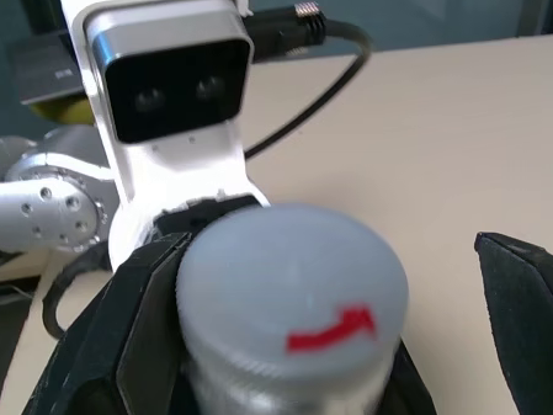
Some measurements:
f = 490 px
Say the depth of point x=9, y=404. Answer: Estimated at 0.278 m.
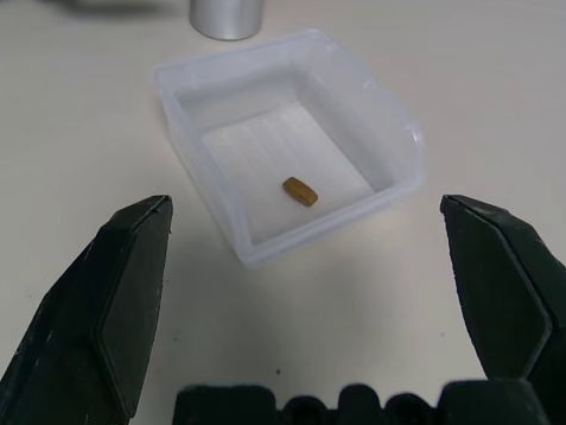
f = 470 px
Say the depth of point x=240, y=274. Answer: Estimated at 0.206 m.
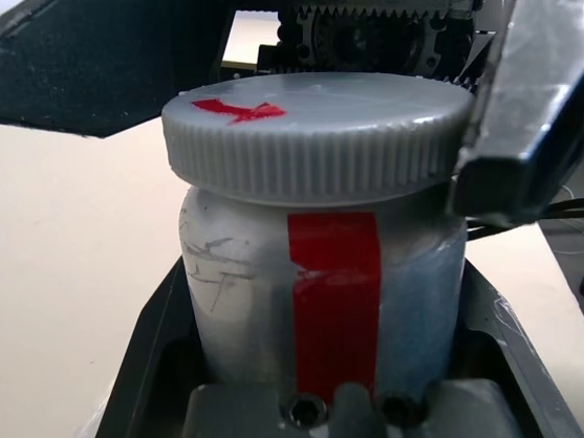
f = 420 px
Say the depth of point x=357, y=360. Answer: Estimated at 0.074 m.
